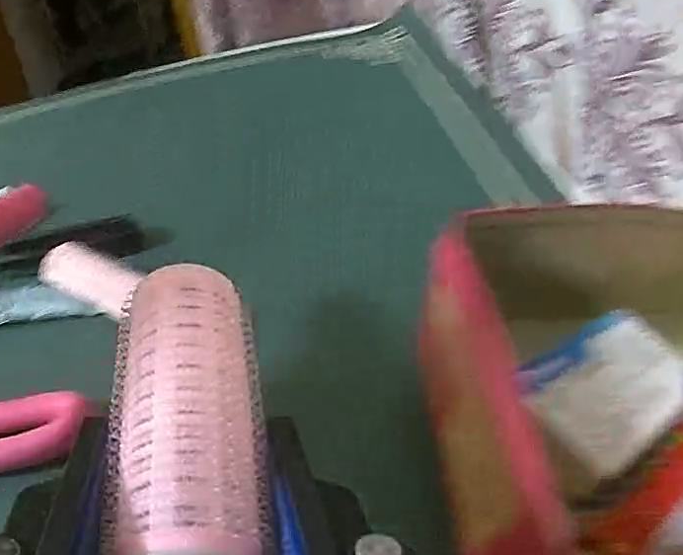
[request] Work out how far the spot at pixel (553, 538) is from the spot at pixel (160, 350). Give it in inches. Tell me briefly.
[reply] Just about 3.8 inches.
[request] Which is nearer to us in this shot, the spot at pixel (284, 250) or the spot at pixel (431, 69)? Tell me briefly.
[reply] The spot at pixel (284, 250) is closer to the camera.
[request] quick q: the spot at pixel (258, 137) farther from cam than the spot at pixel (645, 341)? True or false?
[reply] true
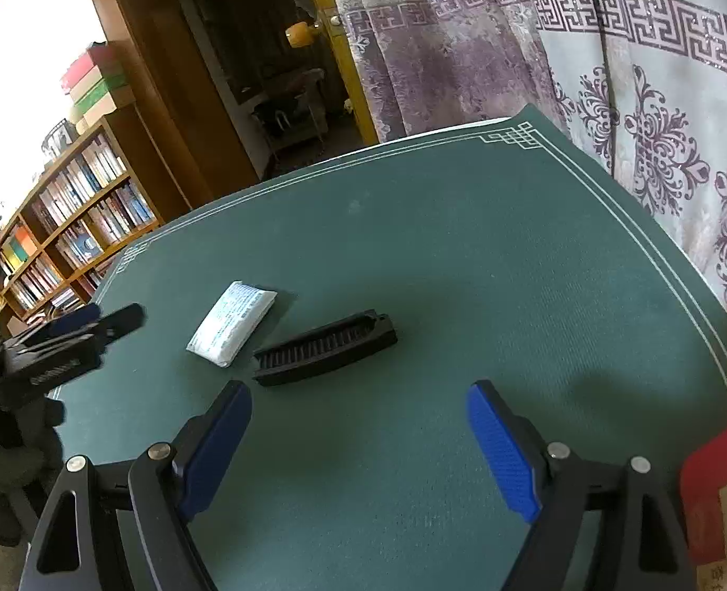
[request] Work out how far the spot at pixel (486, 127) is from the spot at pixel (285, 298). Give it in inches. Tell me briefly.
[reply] Just about 14.6 inches.
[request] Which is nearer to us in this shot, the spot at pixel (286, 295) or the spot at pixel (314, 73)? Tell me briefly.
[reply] The spot at pixel (286, 295) is closer to the camera.
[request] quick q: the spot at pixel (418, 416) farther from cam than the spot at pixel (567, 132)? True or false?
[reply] false
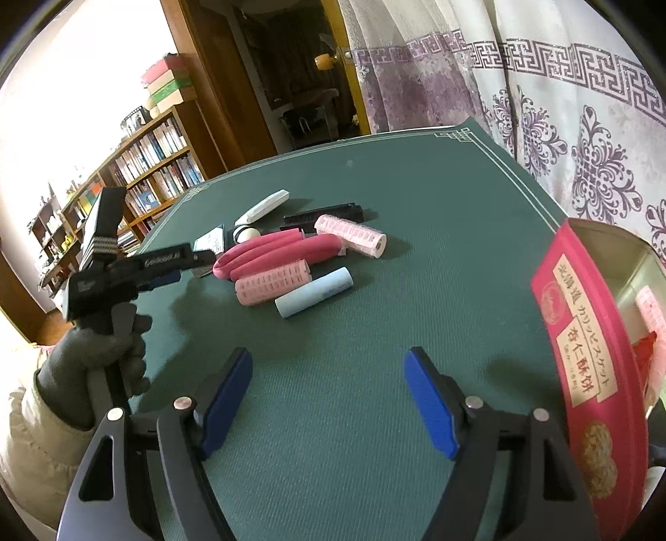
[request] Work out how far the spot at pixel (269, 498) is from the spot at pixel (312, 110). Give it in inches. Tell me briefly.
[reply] Just about 132.9 inches.
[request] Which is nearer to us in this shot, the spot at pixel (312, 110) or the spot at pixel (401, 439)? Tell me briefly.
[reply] The spot at pixel (401, 439) is closer to the camera.
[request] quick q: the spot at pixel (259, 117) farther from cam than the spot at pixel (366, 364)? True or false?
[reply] true
